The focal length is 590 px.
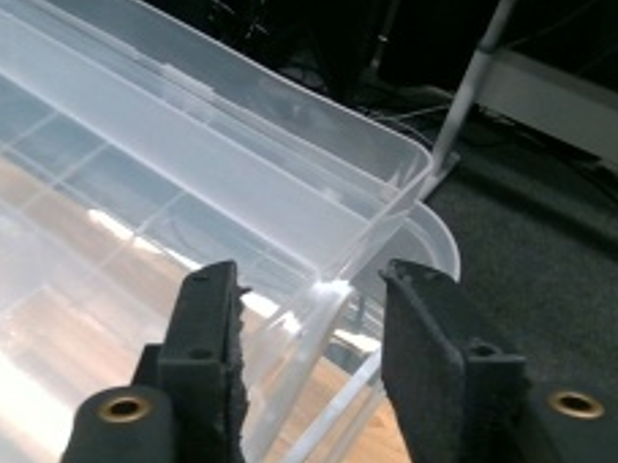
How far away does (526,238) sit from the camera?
1555 mm

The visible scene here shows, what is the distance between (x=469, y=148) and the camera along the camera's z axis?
71.43 inches

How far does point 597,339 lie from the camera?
1.342 meters

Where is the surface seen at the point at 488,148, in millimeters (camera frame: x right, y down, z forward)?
(533, -245, 1832)

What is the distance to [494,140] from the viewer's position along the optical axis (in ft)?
6.134

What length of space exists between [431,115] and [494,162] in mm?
242

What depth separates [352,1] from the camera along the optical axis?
5.793 feet

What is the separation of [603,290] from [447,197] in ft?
1.427

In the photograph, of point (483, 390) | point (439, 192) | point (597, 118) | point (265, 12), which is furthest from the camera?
point (265, 12)

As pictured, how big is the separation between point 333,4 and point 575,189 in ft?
2.901

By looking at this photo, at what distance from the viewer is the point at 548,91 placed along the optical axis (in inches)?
55.77

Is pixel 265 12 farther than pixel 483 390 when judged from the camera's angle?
Yes

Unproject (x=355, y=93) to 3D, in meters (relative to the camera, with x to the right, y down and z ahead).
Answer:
(0.136, -0.412, 1.830)

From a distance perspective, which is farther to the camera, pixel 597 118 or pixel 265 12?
pixel 265 12

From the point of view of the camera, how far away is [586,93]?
4.547ft

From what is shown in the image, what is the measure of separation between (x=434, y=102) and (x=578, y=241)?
0.627 m

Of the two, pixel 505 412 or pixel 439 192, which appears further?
pixel 439 192

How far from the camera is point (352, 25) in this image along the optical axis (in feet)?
5.897

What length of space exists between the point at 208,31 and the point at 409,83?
2.373 feet

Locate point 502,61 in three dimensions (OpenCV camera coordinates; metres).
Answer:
(0.444, -0.392, 1.433)

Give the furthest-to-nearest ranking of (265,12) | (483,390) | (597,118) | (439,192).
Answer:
1. (265,12)
2. (439,192)
3. (597,118)
4. (483,390)

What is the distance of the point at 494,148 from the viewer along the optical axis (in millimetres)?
1837

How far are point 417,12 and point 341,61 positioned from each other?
25.8 centimetres
